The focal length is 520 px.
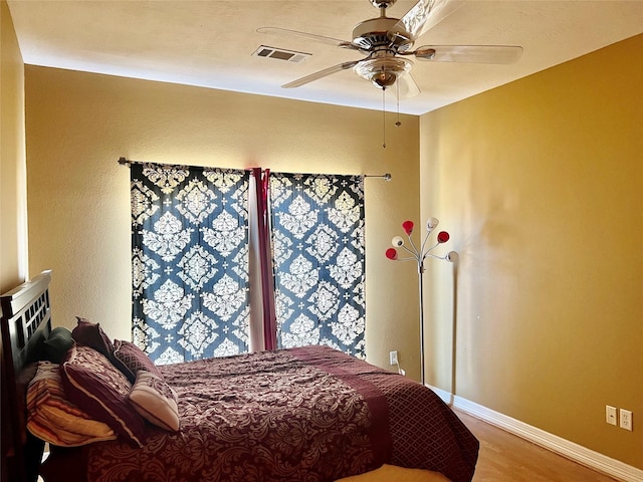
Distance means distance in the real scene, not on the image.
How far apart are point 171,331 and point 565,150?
3.05 metres

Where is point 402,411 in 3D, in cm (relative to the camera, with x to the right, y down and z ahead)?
(40, 83, 253)

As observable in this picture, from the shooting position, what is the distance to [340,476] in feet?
7.54

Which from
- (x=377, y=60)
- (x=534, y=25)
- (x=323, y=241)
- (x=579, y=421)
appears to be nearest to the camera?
(x=377, y=60)

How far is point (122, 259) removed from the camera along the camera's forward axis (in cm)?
368

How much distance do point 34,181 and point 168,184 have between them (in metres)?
0.85

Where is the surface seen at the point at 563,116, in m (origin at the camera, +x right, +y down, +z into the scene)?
(1.65, -0.85, 3.54)

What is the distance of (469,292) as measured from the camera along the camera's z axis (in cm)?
435

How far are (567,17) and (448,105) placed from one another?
6.14 ft

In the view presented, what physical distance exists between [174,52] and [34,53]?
34.5 inches

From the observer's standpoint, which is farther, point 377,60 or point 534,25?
point 534,25

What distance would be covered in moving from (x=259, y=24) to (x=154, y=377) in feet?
6.22

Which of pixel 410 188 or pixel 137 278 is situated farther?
pixel 410 188

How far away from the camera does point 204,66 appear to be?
11.4 feet

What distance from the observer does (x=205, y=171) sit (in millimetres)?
3889

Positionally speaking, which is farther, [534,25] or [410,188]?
[410,188]

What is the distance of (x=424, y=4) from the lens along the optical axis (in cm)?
194

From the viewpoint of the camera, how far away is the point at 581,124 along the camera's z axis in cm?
341

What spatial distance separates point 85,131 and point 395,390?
8.77 feet

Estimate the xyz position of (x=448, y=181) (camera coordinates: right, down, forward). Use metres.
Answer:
(1.13, -0.53, 4.60)

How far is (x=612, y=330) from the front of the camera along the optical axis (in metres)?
3.23

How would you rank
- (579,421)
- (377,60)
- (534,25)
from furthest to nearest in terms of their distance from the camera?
(579,421) → (534,25) → (377,60)

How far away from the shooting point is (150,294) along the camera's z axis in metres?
3.69
